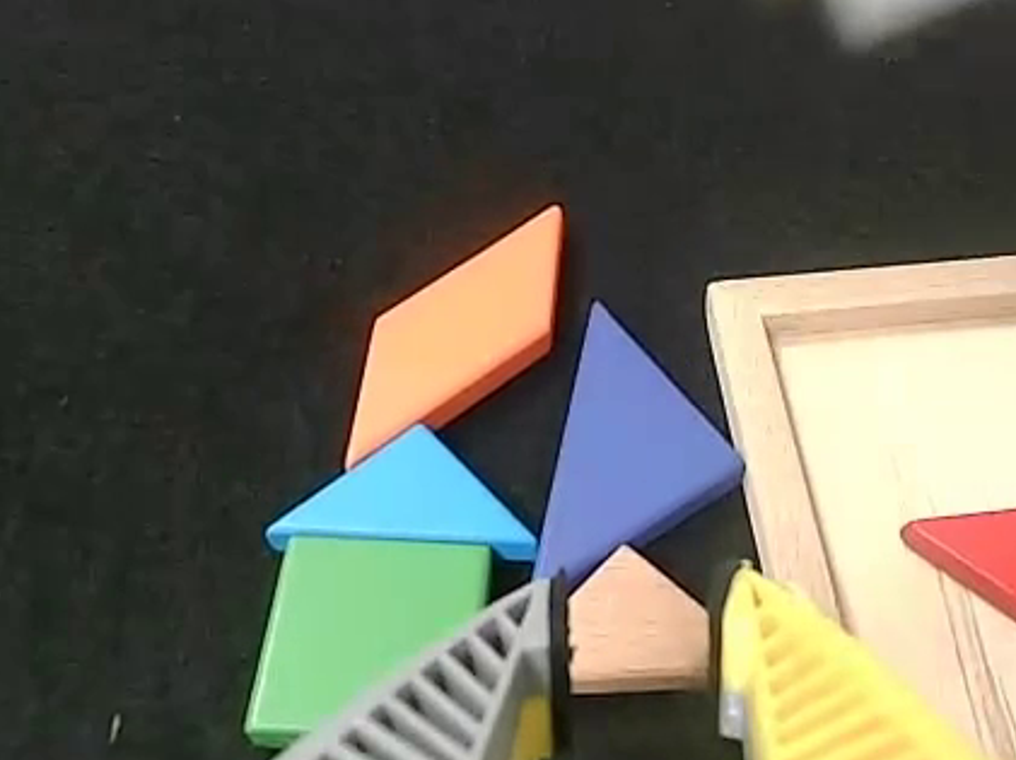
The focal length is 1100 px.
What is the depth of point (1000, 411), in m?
0.21
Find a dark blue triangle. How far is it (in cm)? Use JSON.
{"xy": [628, 447], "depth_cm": 20.1}
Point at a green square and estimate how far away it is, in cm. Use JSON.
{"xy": [346, 633], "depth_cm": 17.5}
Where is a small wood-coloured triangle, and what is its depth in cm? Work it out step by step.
Pixel: (643, 597)
Endpoints: (634, 550), (640, 690)
Span in the image = sqrt((640 - 634)**2 + (690 - 550)**2) = 140 px
Physical span ~ 2.4 cm
Depth = focal length * physical span / span in the image = 1100 * 2.4 / 140 = 18.9 cm
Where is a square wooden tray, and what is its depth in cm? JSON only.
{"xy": [756, 411], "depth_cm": 20.6}
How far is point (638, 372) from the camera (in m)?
0.21
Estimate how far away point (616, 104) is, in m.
0.25
